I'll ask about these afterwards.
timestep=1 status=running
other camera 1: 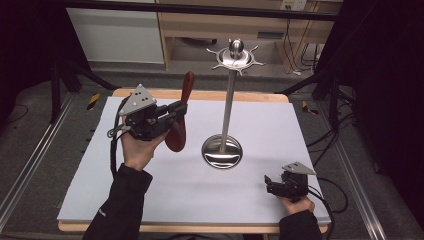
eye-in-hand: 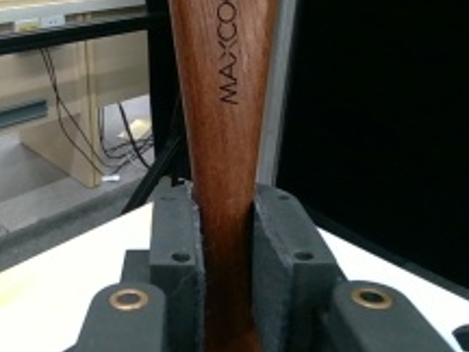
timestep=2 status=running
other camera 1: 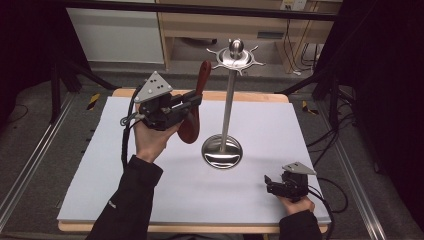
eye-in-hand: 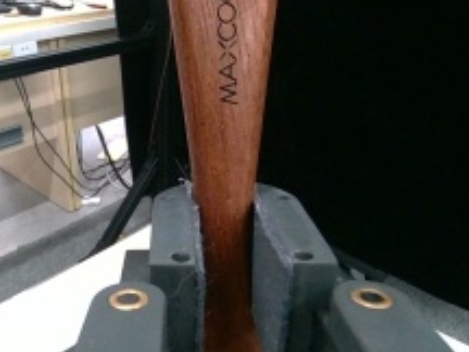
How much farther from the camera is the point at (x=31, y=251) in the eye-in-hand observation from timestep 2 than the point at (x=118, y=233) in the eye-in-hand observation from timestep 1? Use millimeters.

917 mm.

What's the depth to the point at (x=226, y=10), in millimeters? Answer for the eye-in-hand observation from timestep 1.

84 mm.

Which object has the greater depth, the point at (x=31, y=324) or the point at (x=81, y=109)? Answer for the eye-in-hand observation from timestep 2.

The point at (x=81, y=109).

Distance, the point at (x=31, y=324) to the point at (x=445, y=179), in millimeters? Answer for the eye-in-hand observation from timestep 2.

698 mm.

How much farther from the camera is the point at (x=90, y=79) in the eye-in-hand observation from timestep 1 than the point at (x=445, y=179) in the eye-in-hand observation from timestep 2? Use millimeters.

749 mm.

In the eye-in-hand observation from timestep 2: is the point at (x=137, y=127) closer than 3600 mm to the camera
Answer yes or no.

Yes.

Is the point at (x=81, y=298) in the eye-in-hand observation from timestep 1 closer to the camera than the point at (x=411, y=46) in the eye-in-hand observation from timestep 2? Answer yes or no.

Yes.

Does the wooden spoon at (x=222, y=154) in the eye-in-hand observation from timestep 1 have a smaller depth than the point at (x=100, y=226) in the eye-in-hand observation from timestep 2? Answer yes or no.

Yes.

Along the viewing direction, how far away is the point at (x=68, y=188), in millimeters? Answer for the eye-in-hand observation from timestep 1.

1771 mm.

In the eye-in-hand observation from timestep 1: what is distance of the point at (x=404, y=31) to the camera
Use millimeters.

1026 mm.

